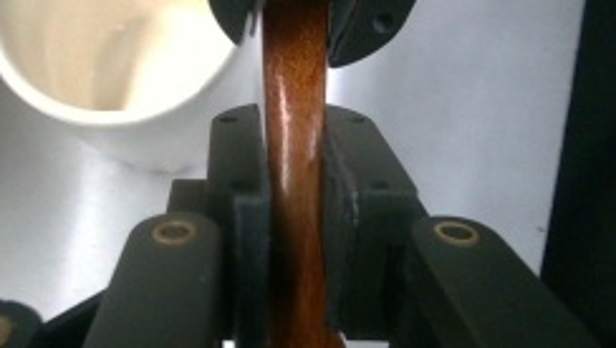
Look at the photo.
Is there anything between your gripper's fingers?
Yes, a long brown object is between them.

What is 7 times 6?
It's 42.

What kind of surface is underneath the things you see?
It is a smooth, light grey or whitish surface.

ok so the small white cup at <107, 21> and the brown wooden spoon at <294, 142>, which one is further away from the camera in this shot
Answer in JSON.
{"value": "small white cup"}

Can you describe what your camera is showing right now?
My dark gripper is holding a long, shiny brown object that looks like a wooden handle, with a white cup standing nearby on a pale surface.

